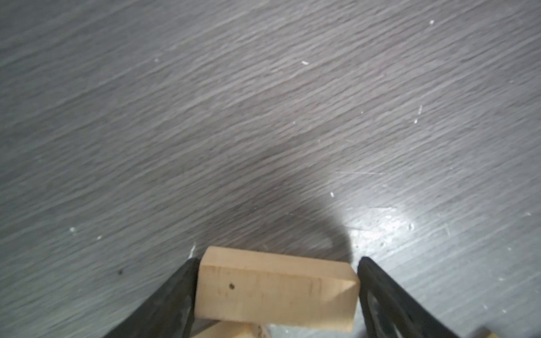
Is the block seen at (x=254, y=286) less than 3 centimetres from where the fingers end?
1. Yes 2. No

1

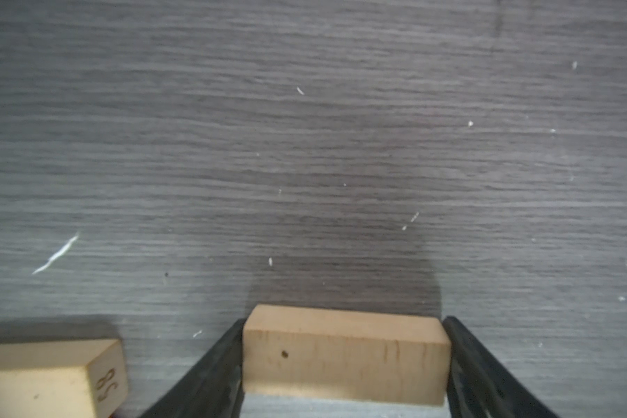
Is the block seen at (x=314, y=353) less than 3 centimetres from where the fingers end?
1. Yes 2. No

1

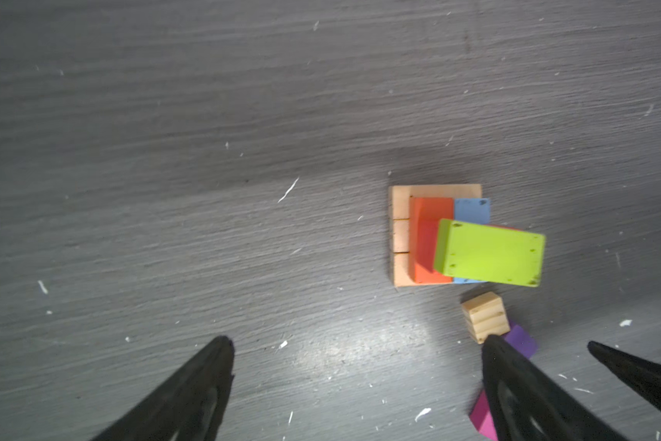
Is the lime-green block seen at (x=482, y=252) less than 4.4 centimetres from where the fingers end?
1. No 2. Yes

1

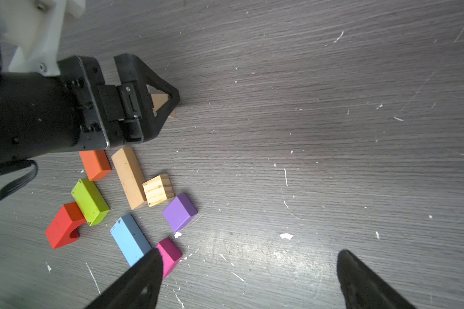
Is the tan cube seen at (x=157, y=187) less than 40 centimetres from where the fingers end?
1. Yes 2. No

1

